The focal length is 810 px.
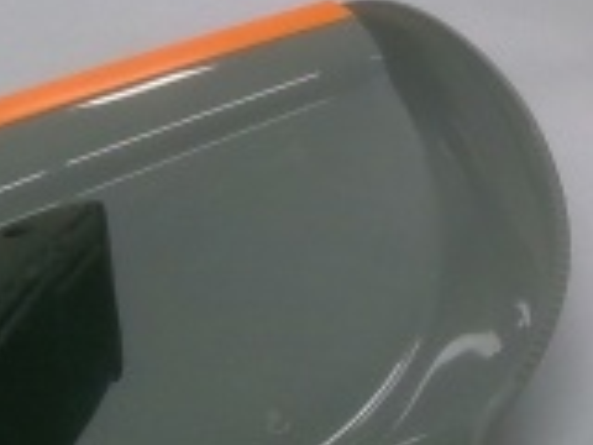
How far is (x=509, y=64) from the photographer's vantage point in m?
0.242

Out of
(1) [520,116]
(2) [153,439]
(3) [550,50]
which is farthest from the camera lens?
(3) [550,50]

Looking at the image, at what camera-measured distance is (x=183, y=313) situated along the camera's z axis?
182 mm

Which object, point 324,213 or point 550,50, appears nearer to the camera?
point 324,213

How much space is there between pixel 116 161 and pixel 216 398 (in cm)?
6.9

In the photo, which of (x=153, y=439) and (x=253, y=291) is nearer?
(x=153, y=439)

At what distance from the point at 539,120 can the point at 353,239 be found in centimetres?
7.2

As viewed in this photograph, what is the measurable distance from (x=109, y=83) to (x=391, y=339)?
105mm

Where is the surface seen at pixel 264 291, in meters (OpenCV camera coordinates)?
(-0.007, 0.015, 0.186)

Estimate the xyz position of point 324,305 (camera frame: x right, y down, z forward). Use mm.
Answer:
(7, 19, 184)

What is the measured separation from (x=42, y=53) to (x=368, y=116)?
0.095 meters

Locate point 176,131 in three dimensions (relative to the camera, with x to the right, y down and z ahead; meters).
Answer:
(-0.031, -0.024, 0.213)

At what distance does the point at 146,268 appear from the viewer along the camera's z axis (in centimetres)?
18.9

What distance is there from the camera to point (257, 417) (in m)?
0.167

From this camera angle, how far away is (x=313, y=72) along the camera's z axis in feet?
0.753

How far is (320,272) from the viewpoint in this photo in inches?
7.48

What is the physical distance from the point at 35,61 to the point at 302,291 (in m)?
0.108

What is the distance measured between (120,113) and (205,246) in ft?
0.155

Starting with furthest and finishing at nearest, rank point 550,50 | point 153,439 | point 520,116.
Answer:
point 550,50
point 520,116
point 153,439

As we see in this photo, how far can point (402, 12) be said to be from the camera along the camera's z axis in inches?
8.98

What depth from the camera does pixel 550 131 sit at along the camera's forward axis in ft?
0.736

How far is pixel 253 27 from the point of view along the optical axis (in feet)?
0.795

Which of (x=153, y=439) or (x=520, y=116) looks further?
(x=520, y=116)
